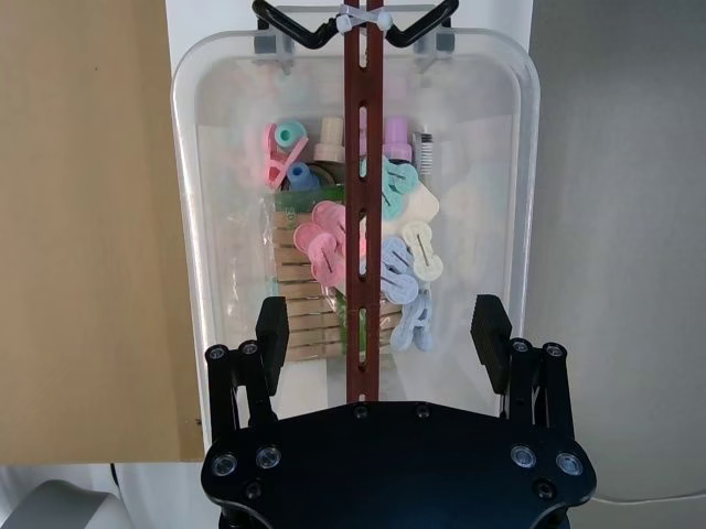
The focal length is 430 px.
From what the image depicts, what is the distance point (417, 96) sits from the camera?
0.362 meters

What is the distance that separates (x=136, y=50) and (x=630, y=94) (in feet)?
3.421

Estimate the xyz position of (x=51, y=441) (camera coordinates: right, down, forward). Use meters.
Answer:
(-0.326, 0.193, 0.467)

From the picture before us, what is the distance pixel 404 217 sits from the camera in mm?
368

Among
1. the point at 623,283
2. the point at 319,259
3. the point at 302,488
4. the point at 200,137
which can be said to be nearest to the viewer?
the point at 302,488

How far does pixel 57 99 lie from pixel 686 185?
1.293m

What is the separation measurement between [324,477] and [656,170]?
1.243 m

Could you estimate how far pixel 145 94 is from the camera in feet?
1.276

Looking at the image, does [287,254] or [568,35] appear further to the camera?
[568,35]

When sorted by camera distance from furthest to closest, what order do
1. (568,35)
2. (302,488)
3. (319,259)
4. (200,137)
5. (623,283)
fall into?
(623,283)
(568,35)
(319,259)
(200,137)
(302,488)

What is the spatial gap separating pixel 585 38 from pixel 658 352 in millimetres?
848

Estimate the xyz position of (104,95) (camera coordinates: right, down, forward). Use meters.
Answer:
(-0.222, -0.153, 0.386)

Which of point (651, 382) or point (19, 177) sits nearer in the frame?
point (19, 177)

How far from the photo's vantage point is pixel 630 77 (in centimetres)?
96.6

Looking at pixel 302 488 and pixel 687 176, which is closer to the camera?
pixel 302 488

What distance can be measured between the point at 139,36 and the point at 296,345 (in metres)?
0.304

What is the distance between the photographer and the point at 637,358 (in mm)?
1183

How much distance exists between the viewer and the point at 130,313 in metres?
0.439

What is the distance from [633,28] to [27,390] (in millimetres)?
1244

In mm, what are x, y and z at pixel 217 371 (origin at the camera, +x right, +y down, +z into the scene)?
(-45, 36, 145)

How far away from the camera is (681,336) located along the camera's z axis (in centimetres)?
117.9

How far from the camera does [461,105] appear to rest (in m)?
0.365

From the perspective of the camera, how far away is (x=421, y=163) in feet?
1.220
